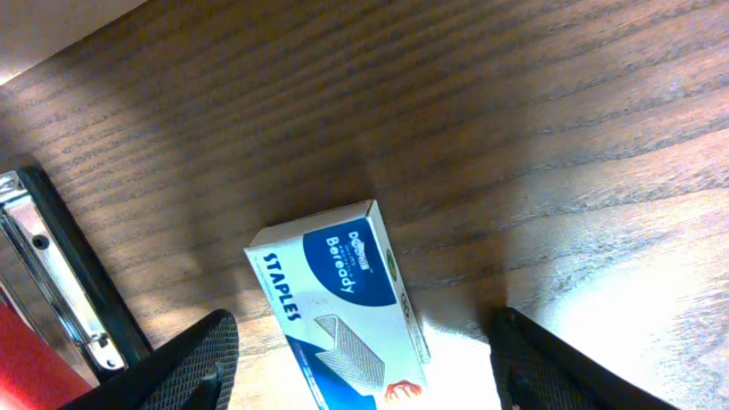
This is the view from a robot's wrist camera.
The Euclidean distance from the gripper fingertips to the box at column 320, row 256 is 3.0 cm.
